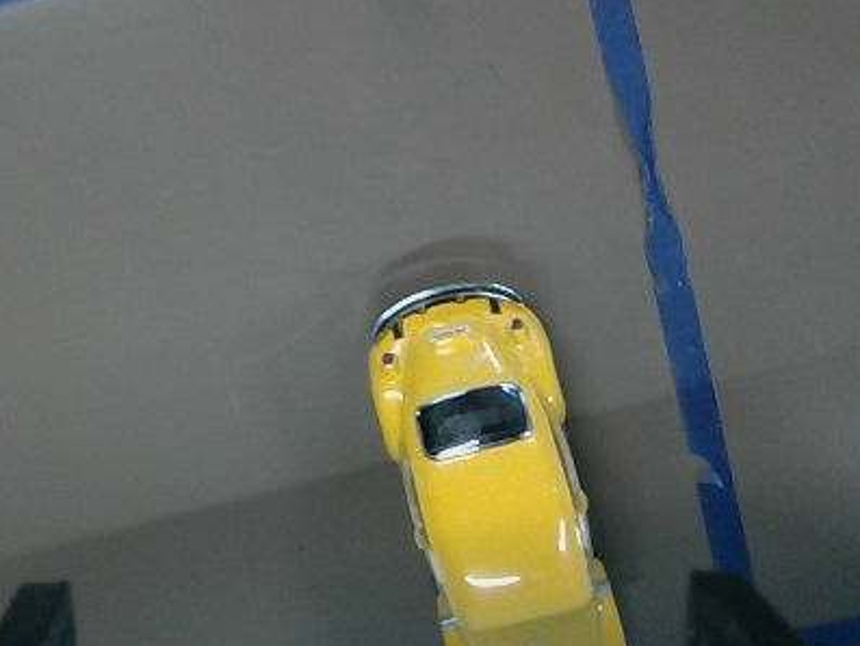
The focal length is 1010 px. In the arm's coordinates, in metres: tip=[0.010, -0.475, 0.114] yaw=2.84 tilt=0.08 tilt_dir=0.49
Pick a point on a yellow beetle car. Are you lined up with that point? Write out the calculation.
Yellow beetle car: pixel (464, 384)
Spot straight below the gripper: (366, 390)
Gap right in the picture ~ 0.025 m
Gap up in the picture ~ 0.005 m
Picture right, in the arm's axes = (cos(yaw), sin(yaw)) = (cos(2.84), sin(2.84)) = (-0.955, 0.297)
Picture up, in the arm's axes = (-sin(yaw), cos(yaw)) = (-0.297, -0.955)
Move = gap right * picture right + gap up * picture up = 0.025 * (-0.955, 0.297) + 0.005 * (-0.297, -0.955) = (-0.025, 0.003) m
Goal = tip + move = (0.010, -0.475) + (-0.025, 0.003) = (-0.015, -0.472) m
Length of the move = sqrt((-0.025)**2 + 0.003**2) = 0.025 m
Lined up (within 0.02 m)? 0.025 >= 0.02, so no
